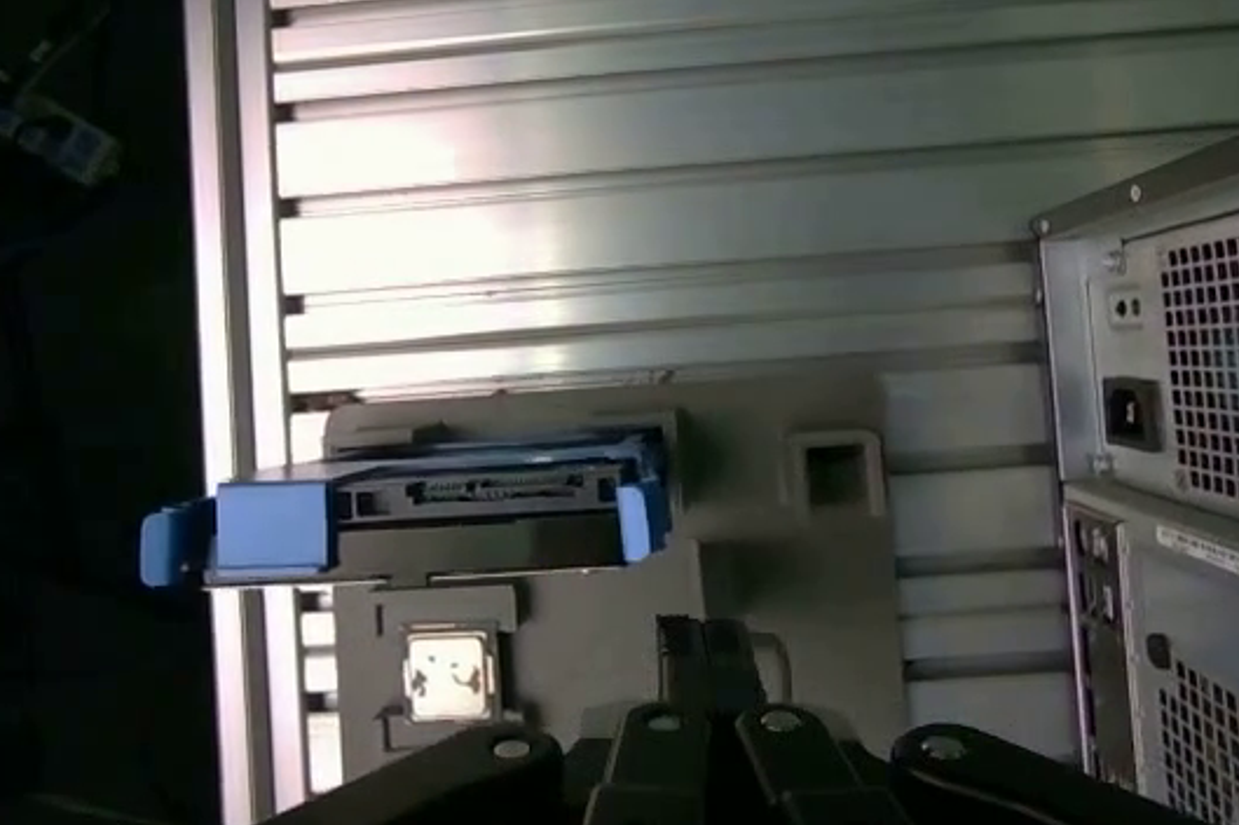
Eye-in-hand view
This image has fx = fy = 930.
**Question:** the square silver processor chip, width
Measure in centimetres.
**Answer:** 3.3

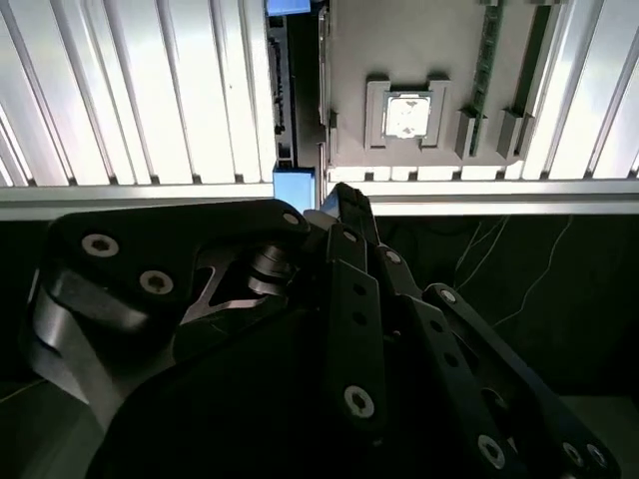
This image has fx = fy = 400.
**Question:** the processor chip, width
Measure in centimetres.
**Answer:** 3.5

